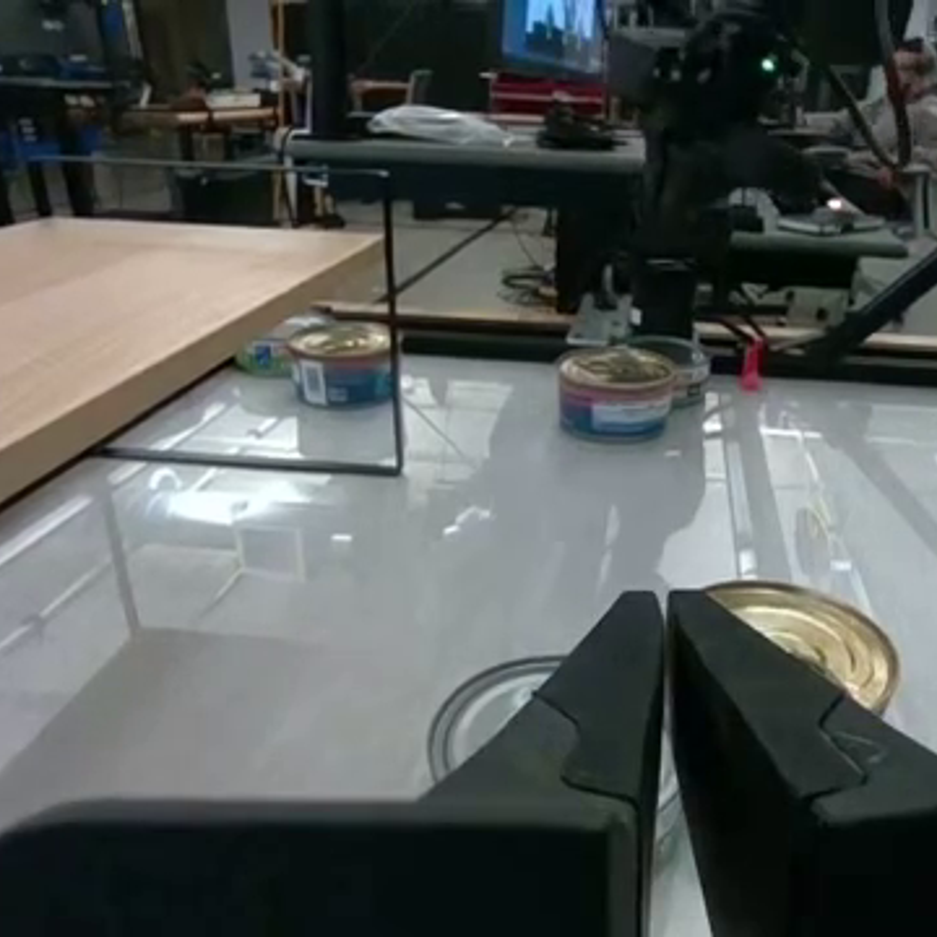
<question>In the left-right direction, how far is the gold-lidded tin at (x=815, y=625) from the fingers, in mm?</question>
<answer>72 millimeters to the right</answer>
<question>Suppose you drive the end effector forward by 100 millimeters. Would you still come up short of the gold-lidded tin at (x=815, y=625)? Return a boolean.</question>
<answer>True</answer>
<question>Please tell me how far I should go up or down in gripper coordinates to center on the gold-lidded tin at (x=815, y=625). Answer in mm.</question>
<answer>99 millimeters down</answer>
